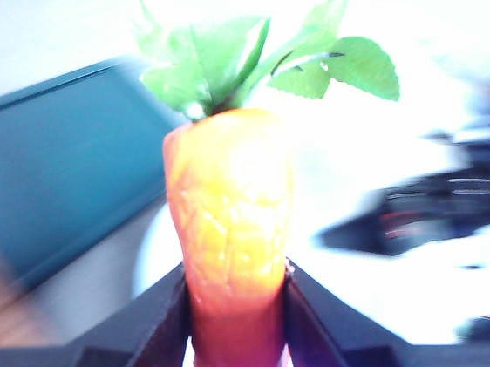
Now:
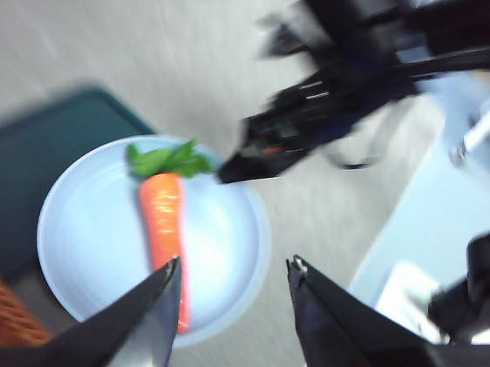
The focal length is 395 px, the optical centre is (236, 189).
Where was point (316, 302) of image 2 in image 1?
on the gripper
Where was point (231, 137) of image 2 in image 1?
hidden
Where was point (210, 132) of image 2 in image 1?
hidden
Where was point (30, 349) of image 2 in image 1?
on the gripper
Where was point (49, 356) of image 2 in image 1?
on the gripper
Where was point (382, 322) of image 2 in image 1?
on the gripper
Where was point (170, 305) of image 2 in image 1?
on the gripper
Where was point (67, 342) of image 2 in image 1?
on the gripper
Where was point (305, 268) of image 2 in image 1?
on the gripper
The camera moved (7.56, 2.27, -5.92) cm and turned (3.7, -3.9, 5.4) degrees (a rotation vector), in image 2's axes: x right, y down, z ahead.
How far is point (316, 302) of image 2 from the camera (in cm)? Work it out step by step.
Same point in image 1: it moves with the camera, so can't triangulate
Depth by eye ≈ 10.3 cm
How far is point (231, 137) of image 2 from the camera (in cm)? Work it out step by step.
Same point in image 1: hidden, so can't triangulate
Depth by eye ≈ 57.9 cm
